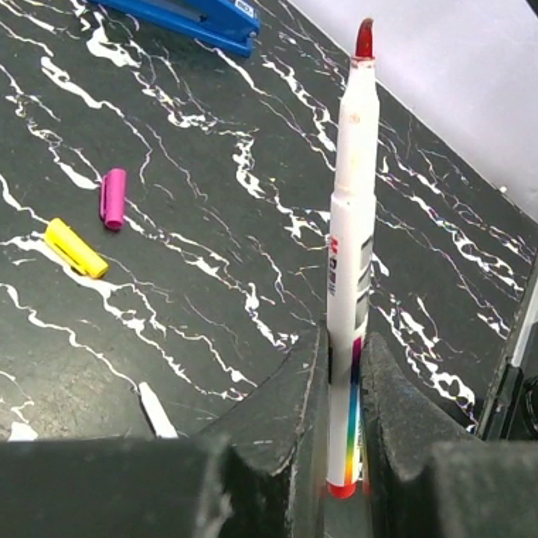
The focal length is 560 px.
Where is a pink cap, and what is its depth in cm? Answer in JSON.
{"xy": [113, 183], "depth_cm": 36.1}
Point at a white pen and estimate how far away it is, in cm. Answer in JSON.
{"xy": [353, 204], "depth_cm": 11.9}
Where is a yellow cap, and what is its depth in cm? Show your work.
Position in the image: (60, 237)
Edges: (48, 226), (101, 276)
Size in pixels = √((101 − 48)² + (276 − 226)²) = 73 px
True size ≈ 4.2 cm
Distance = focal length × true size ÷ size in pixels = 560 × 4.2 ÷ 73 = 32.2 cm
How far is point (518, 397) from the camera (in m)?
0.468
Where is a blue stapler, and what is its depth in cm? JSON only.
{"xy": [198, 9], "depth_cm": 47.1}
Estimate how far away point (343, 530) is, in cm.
33.9
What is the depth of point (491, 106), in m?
0.628
